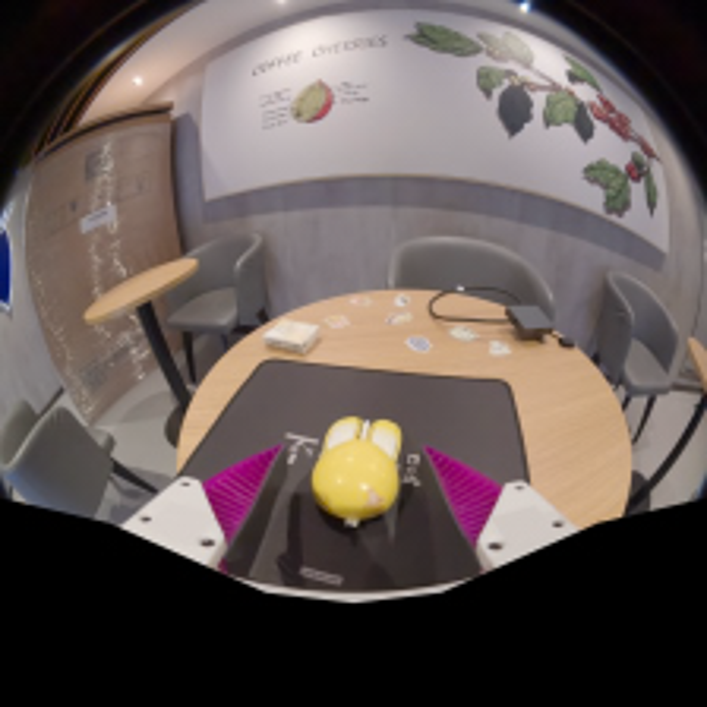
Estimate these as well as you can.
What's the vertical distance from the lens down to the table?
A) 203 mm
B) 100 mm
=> A)
